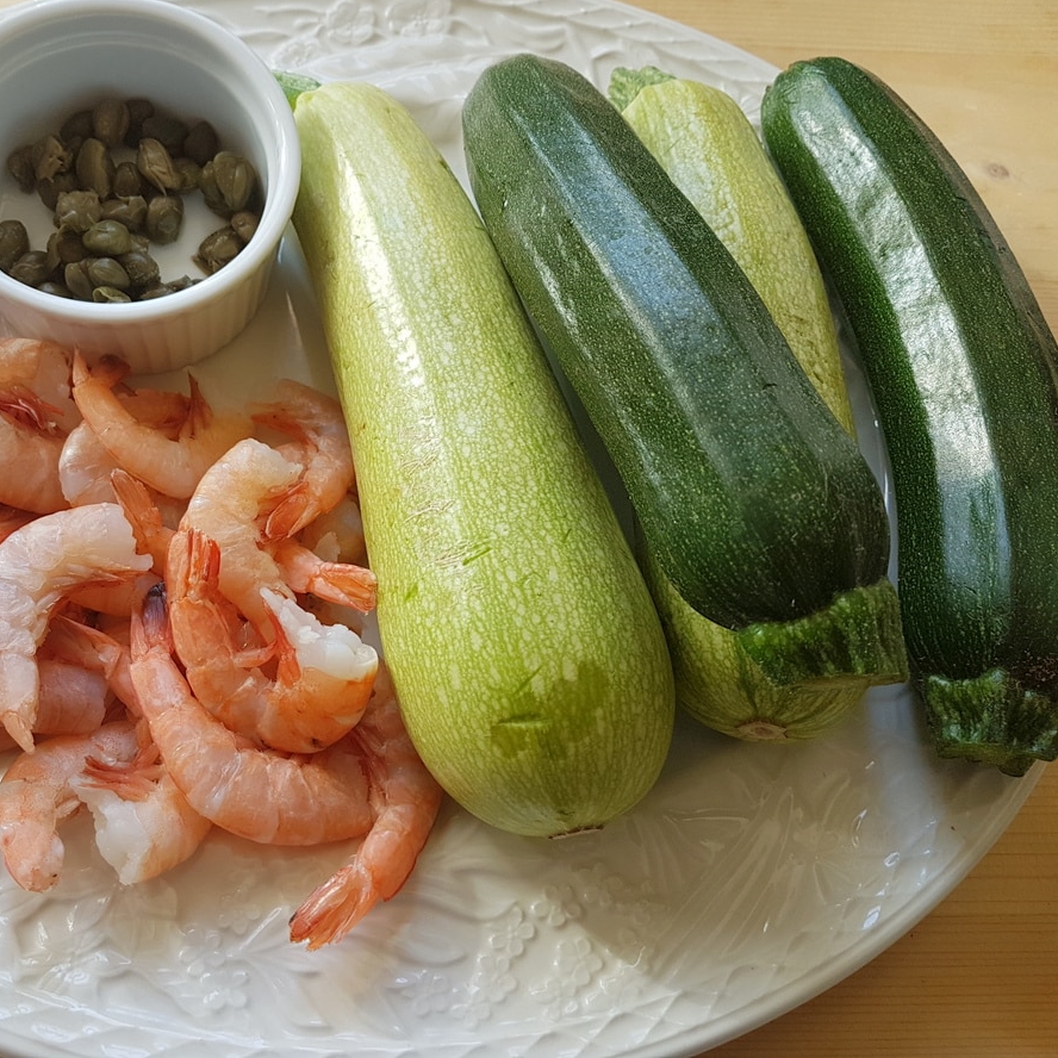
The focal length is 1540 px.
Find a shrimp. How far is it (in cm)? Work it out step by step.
Location: (234, 758)
Opposite edges: (100, 635), (343, 838)
Span in pixels = sqrt((343 - 100)**2 + (838 - 635)**2) = 317 px
Physical span ~ 6.9 cm
Distance = focal length * physical span / span in pixels = 1540 * 6.9 / 317 = 33.5 cm
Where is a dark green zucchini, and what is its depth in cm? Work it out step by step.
Location: (686, 380)
Opposite edges: (493, 67), (879, 677)
Span in pixels = sqrt((879 - 493)**2 + (677 - 67)**2) = 722 px
Physical span ~ 15.0 cm
Distance = focal length * physical span / span in pixels = 1540 * 15.0 / 722 = 32.0 cm
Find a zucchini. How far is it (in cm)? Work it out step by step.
Location: (475, 489)
Opposite edges: (338, 83), (584, 827)
Span in pixels = sqrt((584 - 338)**2 + (827 - 83)**2) = 784 px
Physical span ~ 17.0 cm
Distance = focal length * physical span / span in pixels = 1540 * 17.0 / 784 = 33.4 cm
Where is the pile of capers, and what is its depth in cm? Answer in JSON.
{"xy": [124, 203], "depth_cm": 37.9}
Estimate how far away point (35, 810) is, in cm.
33.2
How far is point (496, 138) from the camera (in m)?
0.374
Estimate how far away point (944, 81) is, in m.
0.451
